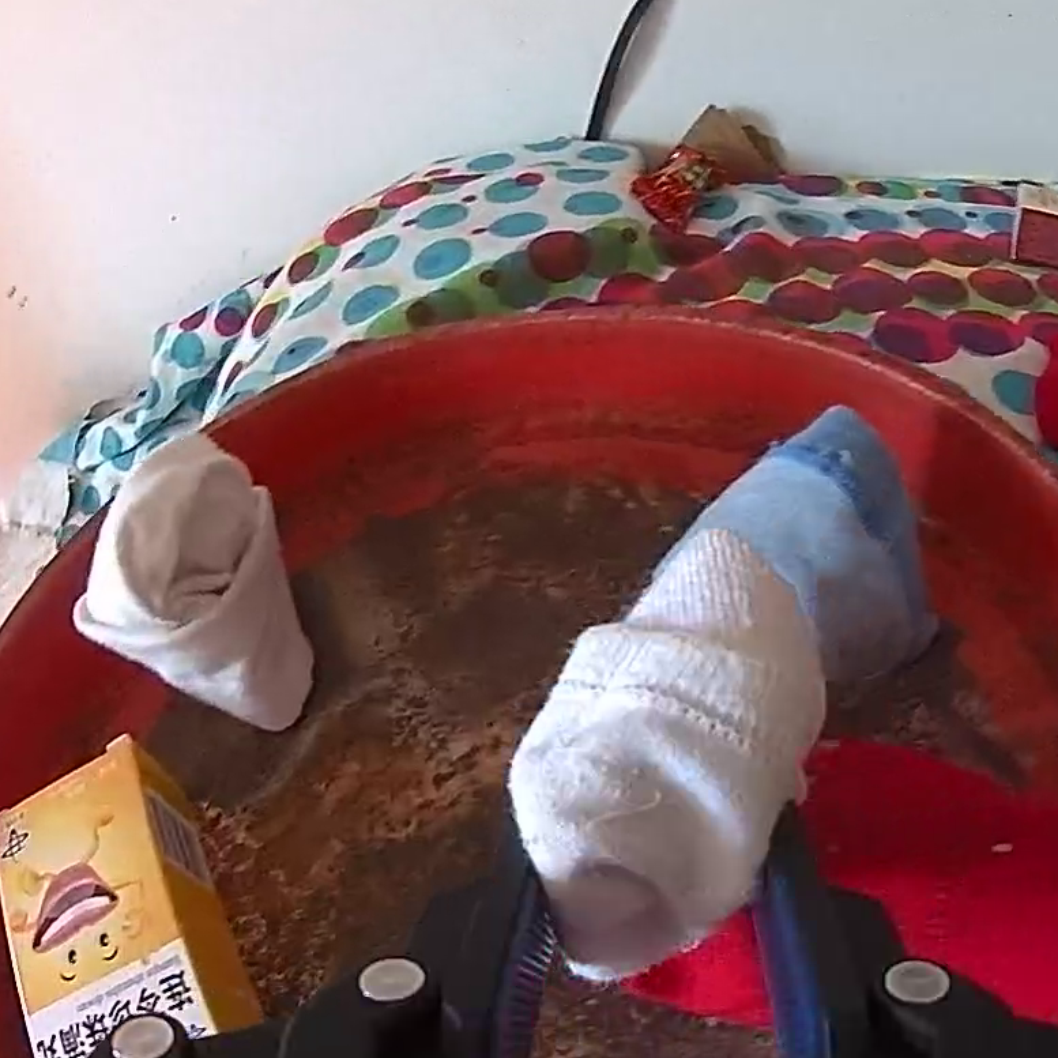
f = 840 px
Is the breadth of the white sock seen at x=652, y=778 smaller than 2 cm? Write 1 for yes and 0 for no.
0
How far from the camera would you say the red sock seen at x=993, y=883 is? Reply in plain English.
The distance between the lens and the red sock seen at x=993, y=883 is 11.8 cm.
Between the white sock seen at x=652, y=778 and the yellow box seen at x=116, y=919, which is nearer the lens? Reply in plain English.
In the depth comparison of the yellow box seen at x=116, y=919 and the white sock seen at x=652, y=778, the closer one is the white sock.
